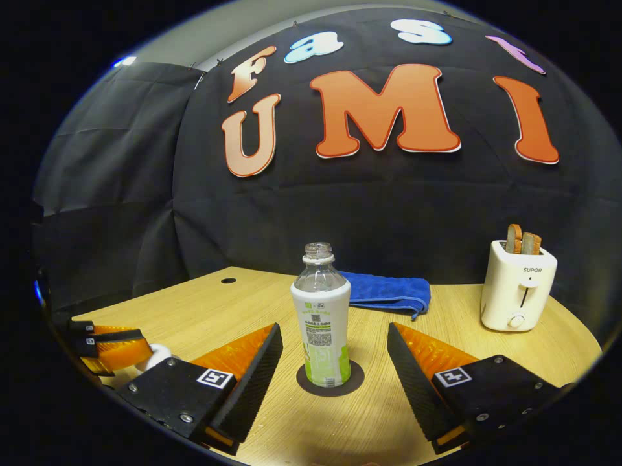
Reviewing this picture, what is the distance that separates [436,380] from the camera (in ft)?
0.180

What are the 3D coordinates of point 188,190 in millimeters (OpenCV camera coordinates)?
(-498, -194, 709)

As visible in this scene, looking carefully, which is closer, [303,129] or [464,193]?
[464,193]

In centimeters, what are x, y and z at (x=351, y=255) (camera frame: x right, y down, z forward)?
(10.0, 6.3, 50.2)

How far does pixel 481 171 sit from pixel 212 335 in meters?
0.637

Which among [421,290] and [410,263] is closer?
[421,290]

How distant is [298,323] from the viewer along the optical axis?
13.85 inches

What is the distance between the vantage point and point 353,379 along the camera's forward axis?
0.195 meters

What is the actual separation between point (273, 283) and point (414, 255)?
1.279 feet

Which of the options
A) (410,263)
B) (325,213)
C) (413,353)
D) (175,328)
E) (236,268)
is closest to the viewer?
(413,353)

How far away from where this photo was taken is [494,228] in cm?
30.7

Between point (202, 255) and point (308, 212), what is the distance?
0.510 m

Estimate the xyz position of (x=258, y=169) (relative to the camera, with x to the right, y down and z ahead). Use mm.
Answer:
(-158, -212, 575)

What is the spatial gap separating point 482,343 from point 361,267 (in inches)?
13.85

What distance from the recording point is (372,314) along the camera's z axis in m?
0.361

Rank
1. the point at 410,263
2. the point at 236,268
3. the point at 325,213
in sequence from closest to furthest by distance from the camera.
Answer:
the point at 410,263
the point at 325,213
the point at 236,268

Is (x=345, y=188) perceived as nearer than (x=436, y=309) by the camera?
No

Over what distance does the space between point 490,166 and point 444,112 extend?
15.9 cm

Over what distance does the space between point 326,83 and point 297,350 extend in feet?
2.196

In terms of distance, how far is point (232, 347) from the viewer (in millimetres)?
101

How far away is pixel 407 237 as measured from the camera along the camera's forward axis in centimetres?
42.0

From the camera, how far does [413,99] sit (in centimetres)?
31.6

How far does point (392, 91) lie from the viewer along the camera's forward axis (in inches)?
13.09
